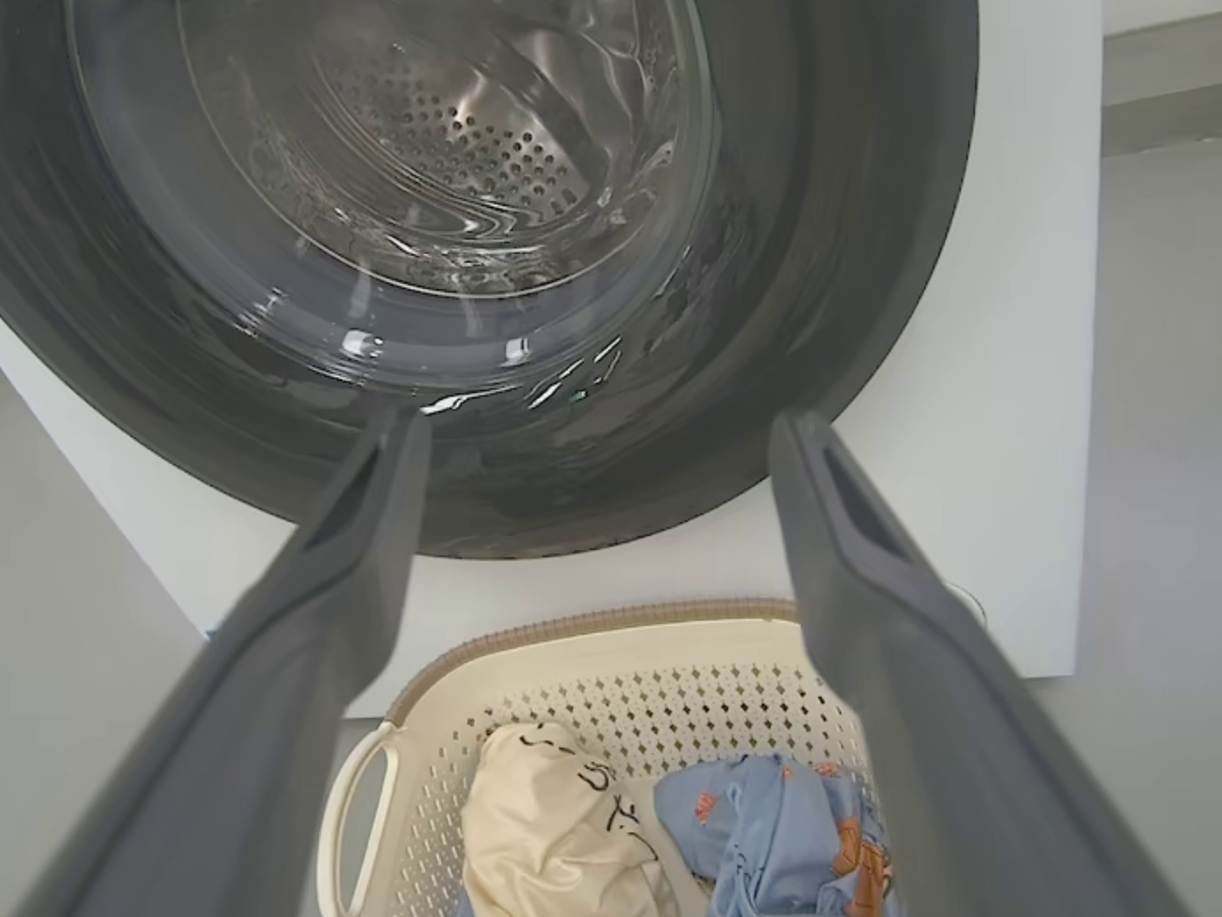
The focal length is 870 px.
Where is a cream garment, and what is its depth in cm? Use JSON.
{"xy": [563, 861], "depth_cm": 46.2}
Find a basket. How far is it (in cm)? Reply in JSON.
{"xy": [681, 685], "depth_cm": 54.3}
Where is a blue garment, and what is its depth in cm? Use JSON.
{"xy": [759, 812], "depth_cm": 44.5}
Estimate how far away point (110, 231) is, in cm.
43.8
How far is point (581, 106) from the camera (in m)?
0.409
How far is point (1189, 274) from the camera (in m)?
0.872
